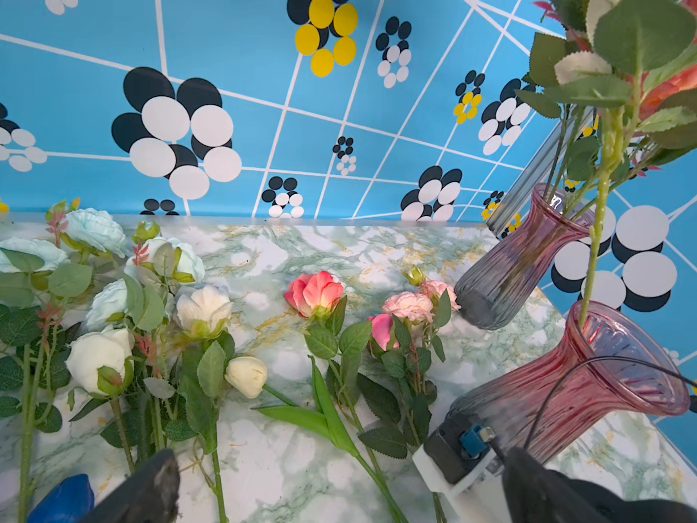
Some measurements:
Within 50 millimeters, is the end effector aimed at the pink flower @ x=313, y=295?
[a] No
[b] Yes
[a]
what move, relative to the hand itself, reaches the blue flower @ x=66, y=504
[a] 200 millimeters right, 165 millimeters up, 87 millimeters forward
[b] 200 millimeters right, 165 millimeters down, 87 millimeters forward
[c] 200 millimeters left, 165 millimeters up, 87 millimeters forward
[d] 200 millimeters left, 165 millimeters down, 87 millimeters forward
[d]
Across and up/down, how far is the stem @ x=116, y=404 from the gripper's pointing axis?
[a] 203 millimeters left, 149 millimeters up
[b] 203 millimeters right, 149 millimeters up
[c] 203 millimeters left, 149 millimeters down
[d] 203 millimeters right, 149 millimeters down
[c]
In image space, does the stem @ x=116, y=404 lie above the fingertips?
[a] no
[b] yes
[b]
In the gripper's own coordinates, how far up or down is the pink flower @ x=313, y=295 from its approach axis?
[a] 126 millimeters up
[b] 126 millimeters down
[b]
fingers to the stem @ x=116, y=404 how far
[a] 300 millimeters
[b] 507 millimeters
[a]
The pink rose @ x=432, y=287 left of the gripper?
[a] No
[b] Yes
[a]
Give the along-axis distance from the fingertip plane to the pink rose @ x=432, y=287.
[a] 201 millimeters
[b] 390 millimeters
[b]
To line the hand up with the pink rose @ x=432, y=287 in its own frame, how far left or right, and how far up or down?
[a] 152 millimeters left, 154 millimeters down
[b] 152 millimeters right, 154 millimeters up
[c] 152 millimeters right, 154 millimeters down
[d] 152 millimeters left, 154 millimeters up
[c]
